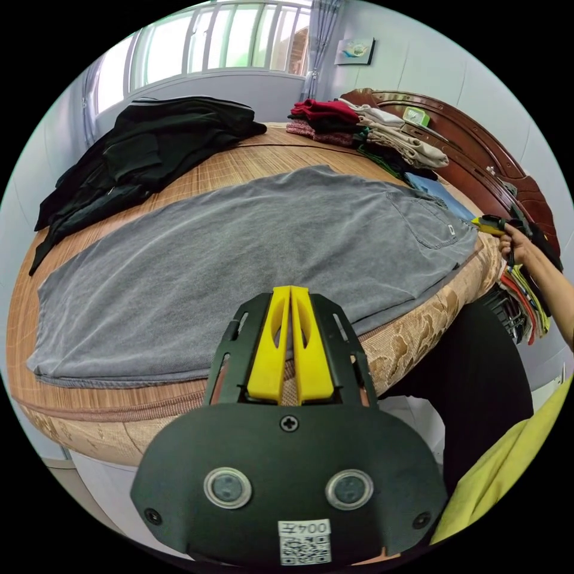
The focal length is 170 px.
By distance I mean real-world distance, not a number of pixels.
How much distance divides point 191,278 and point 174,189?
41.9cm

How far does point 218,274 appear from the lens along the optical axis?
25.2cm

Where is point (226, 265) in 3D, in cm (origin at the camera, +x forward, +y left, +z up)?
(26.2, 10.2, 4.4)

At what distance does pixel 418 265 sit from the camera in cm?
32.1

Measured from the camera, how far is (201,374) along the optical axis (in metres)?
0.178

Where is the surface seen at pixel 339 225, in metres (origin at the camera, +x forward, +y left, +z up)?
(0.343, -0.111, 0.145)

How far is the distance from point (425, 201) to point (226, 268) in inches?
31.43

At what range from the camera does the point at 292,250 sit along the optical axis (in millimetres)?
292

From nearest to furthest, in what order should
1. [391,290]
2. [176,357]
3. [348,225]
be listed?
[176,357] < [391,290] < [348,225]

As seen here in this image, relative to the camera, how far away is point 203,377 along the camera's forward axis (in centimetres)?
17.6

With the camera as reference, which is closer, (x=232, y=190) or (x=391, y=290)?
(x=391, y=290)

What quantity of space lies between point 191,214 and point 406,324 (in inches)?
19.25

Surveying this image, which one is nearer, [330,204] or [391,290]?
[391,290]

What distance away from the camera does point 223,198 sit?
34.9 cm

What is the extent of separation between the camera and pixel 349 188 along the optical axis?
44.4cm

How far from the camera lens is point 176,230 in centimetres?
28.8

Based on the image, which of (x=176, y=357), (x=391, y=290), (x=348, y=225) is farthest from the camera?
(x=348, y=225)

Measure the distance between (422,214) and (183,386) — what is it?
777 millimetres

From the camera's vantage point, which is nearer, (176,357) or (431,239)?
(176,357)

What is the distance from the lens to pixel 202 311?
0.220 m

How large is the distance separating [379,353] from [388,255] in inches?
8.32

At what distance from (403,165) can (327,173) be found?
2.514 ft

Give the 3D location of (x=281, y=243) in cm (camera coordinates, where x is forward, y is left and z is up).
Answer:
(29.9, 1.3, 8.9)
